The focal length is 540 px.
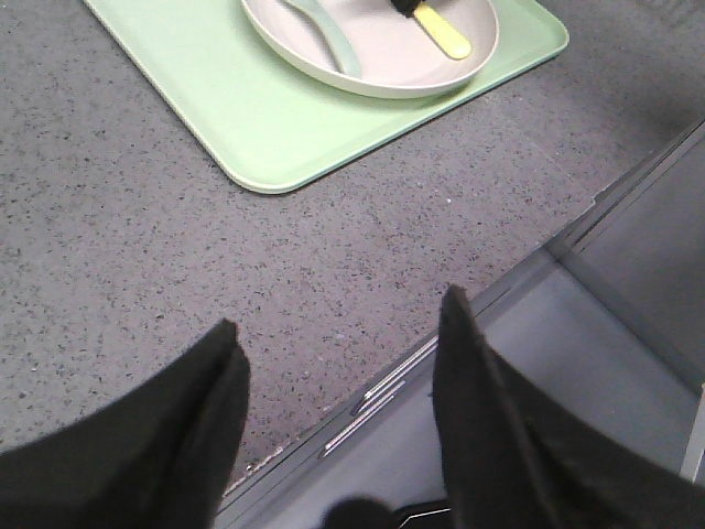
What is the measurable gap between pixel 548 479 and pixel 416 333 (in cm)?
26.0

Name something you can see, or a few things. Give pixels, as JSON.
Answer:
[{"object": "plate", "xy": [386, 77]}]

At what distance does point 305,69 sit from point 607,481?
15.20 inches

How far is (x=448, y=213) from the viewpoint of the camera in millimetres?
389

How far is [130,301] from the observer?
12.03 inches

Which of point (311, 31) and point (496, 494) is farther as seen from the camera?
point (311, 31)

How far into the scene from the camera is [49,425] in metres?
0.26

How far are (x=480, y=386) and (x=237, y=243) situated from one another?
261 millimetres

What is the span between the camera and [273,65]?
0.43 m

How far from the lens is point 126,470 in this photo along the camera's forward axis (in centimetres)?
6.6

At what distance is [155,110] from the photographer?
15.12 inches

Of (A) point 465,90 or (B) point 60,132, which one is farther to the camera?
(A) point 465,90

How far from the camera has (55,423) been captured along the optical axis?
265 mm

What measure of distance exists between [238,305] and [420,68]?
0.880 ft

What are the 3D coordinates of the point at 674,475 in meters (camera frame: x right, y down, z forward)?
(0.040, 0.029, 0.068)

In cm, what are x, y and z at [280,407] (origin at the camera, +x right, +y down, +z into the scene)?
(-3.9, 8.9, 29.0)

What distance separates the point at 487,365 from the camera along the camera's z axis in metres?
0.10

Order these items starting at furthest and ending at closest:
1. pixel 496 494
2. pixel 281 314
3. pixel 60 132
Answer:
pixel 60 132 > pixel 281 314 > pixel 496 494
